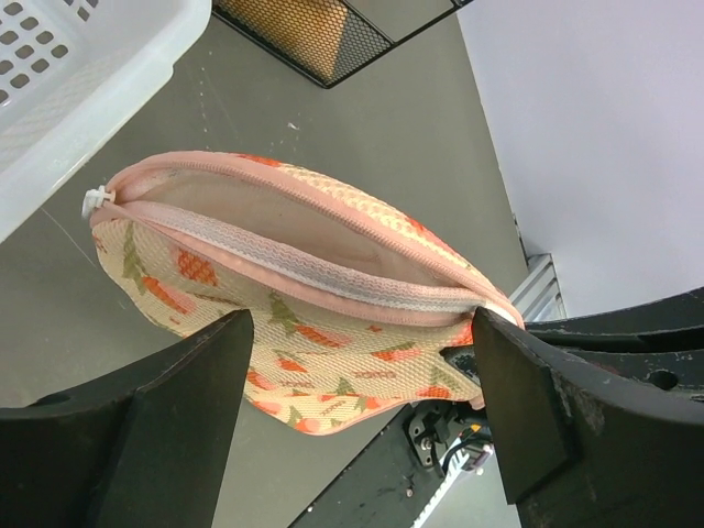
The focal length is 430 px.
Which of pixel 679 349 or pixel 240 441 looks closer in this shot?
pixel 679 349

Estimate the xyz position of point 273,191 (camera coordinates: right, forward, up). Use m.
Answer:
(-0.026, 0.134, 0.023)

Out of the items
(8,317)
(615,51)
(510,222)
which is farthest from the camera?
(510,222)

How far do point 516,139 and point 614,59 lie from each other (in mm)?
155

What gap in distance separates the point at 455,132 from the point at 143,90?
428 millimetres

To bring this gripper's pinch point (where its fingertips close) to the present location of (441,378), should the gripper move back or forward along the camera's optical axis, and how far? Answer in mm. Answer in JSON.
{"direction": "forward", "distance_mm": 48}

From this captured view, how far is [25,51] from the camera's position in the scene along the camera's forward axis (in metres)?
0.256

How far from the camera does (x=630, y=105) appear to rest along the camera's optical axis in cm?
53.0

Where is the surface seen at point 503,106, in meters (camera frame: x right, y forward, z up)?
(0.212, 0.624, 0.231)

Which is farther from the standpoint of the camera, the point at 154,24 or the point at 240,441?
the point at 240,441

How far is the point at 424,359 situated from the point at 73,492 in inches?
5.60

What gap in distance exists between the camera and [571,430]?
0.077 m

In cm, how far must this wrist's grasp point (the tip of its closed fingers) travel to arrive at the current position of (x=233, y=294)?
4.7

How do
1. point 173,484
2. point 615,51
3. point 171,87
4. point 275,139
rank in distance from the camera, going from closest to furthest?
point 173,484 < point 171,87 < point 275,139 < point 615,51

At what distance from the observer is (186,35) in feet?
0.722

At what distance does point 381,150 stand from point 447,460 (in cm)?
35.9

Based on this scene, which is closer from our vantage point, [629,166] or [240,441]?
[240,441]

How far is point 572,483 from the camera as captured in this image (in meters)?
0.076

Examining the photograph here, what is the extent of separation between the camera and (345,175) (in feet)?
1.400

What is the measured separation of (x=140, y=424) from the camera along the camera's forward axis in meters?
0.075

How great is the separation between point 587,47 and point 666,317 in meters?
0.489

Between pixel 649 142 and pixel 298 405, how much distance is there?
1.794 ft

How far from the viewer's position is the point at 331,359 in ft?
0.621

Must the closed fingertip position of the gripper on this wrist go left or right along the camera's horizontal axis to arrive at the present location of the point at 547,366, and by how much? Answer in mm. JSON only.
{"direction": "right", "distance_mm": 40}

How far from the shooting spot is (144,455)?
7.6 centimetres

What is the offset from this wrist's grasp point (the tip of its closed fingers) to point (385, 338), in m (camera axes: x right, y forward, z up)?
(0.009, 0.008, -0.008)

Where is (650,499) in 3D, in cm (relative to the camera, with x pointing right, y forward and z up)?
(4.1, 5.9, -3.3)
